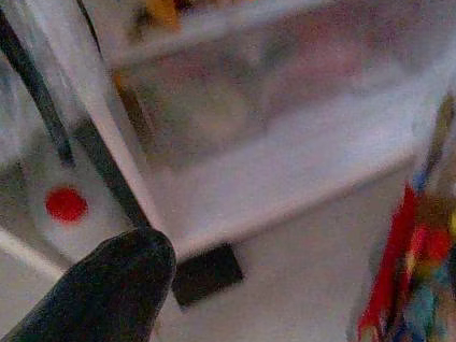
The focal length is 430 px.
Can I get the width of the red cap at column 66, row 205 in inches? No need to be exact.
2 in

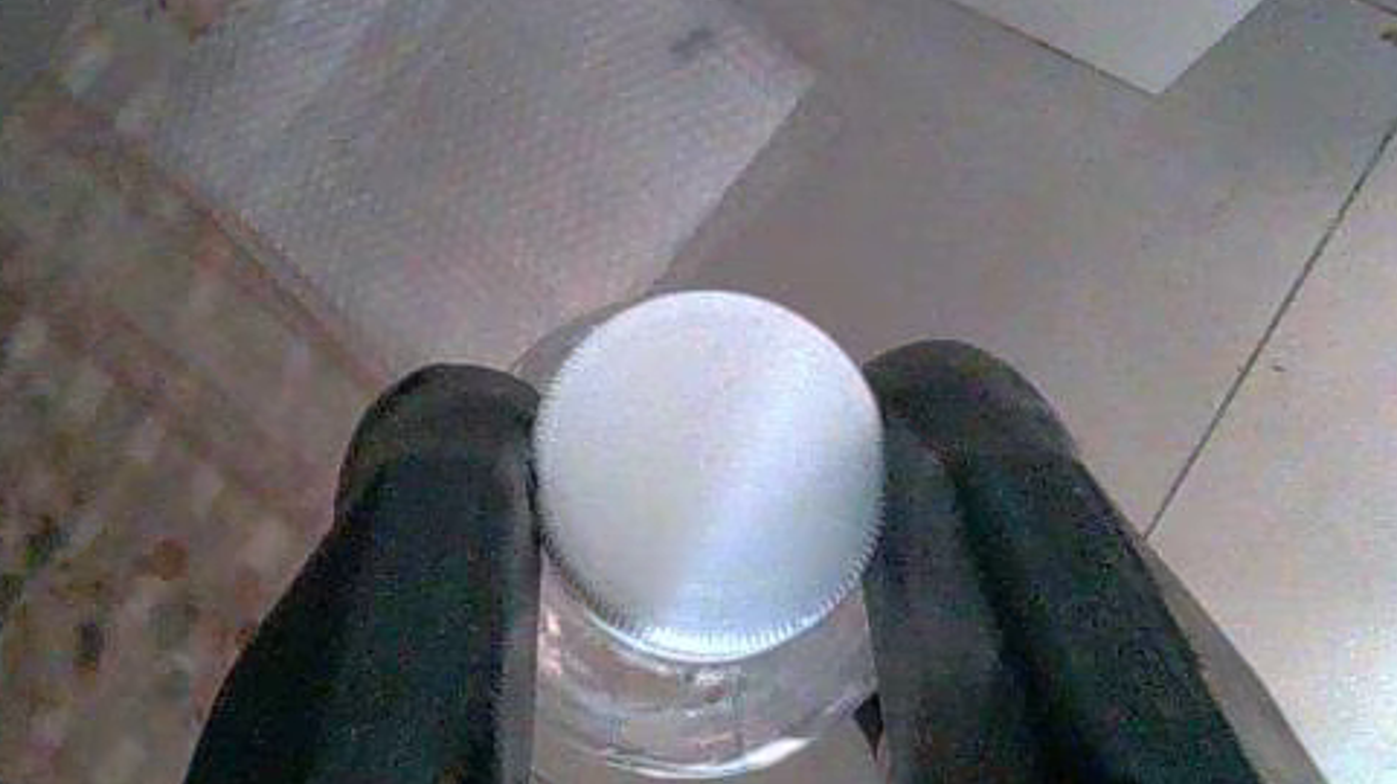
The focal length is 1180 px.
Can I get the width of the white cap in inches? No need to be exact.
1 in

